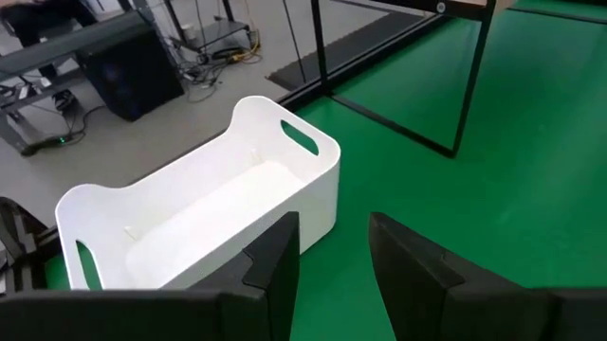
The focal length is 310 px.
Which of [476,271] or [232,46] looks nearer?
[476,271]

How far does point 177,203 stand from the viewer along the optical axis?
303 mm

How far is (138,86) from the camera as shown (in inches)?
87.68

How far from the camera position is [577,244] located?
230 millimetres

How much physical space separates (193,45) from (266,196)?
2918 millimetres

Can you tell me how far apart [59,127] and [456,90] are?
2.954m

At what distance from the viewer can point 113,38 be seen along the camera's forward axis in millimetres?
2067

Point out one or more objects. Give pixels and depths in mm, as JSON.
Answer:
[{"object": "white basket", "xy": [205, 213], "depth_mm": 306}]

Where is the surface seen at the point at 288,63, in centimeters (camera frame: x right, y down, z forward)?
(-14.1, -90.0, 251.5)

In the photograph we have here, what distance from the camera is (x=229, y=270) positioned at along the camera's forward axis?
6.4cm

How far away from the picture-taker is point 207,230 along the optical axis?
0.291 meters

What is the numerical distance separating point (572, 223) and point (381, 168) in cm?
16.1

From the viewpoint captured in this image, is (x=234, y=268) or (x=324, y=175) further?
(x=324, y=175)

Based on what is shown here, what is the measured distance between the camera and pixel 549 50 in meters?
0.424

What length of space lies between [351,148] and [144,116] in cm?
238.6

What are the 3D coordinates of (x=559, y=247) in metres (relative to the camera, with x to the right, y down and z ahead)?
(0.192, 0.056, 0.230)

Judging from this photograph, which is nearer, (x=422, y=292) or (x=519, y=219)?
(x=422, y=292)

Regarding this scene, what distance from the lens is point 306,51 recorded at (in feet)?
8.464
